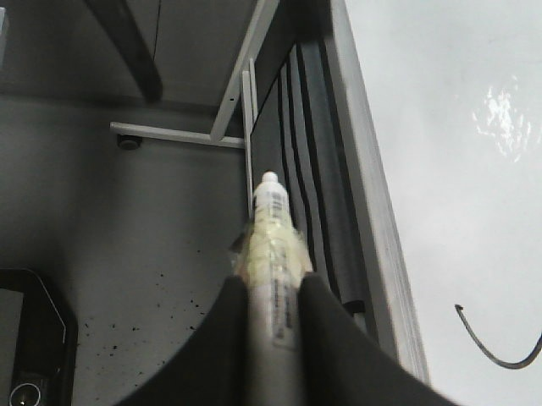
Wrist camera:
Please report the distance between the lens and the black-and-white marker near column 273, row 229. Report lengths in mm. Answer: Somewhere near 137 millimetres.
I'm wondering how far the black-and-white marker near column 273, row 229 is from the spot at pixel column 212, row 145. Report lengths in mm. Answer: 1154 millimetres or so.
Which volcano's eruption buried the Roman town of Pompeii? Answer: Pompeii was buried by the eruption of Mount Vesuvius in AD 79.
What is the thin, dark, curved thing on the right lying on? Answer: A smooth white surface
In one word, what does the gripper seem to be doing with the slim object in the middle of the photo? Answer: Holding
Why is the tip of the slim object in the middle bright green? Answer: It isn't green; it's whitish.
